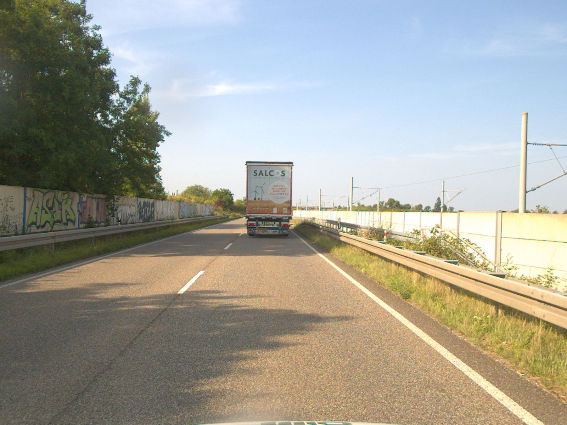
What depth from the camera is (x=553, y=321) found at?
22.9 ft

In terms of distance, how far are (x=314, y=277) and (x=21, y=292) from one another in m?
6.17

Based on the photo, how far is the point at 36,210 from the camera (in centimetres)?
2150

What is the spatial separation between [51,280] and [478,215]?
20.3 meters

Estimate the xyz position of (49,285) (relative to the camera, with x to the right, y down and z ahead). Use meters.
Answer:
(-4.61, 1.36, 11.21)

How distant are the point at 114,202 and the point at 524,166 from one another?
20.8 meters

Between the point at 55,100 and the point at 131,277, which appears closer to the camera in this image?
the point at 131,277

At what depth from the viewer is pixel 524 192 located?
88.0ft

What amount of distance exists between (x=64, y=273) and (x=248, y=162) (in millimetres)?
18265

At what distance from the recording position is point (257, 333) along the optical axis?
7056 mm

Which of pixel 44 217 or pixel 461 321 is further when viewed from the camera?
pixel 44 217

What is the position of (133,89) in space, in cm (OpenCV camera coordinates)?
(-795, -622, 3025)

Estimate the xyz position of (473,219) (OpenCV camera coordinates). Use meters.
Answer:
(9.00, 0.31, 27.17)

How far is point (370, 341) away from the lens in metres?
6.66

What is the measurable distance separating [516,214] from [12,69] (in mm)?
20532

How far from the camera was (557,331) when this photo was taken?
6.51m

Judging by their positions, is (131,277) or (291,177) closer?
(131,277)

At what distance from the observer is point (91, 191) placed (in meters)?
25.9

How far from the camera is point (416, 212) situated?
44.4m

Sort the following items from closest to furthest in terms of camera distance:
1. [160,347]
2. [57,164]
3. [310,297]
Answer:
[160,347], [310,297], [57,164]

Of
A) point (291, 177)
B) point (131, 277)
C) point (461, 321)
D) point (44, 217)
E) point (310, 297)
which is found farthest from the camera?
point (291, 177)

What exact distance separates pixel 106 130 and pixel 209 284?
60.9 feet

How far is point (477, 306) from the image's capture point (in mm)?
8489
